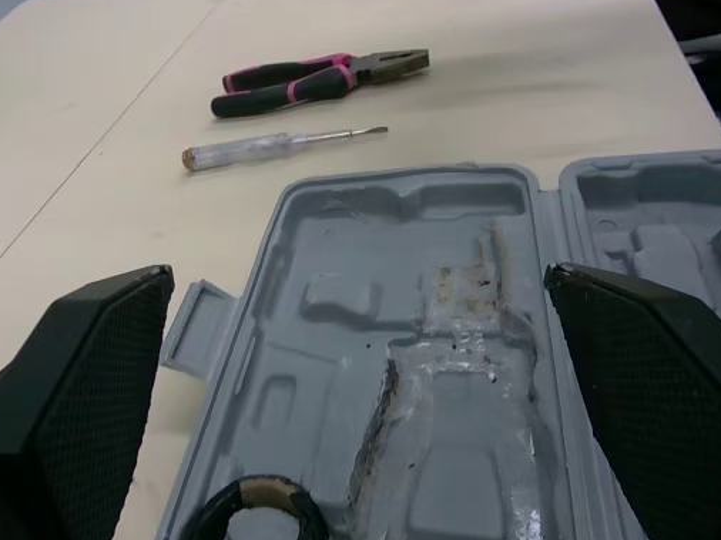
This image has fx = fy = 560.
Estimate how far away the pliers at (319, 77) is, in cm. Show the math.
Physical span ≈ 15.4 cm
Edge pixels: (213, 98), (427, 56)
Span in pixels = √((427 - 213)² + (98 - 56)²) = 218 px
Distance from the camera = focal length × physical span / span in pixels = 560 × 15.4 / 218 = 39.6 cm
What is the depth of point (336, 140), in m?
0.35
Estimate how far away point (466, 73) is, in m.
0.37
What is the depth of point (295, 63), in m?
0.42
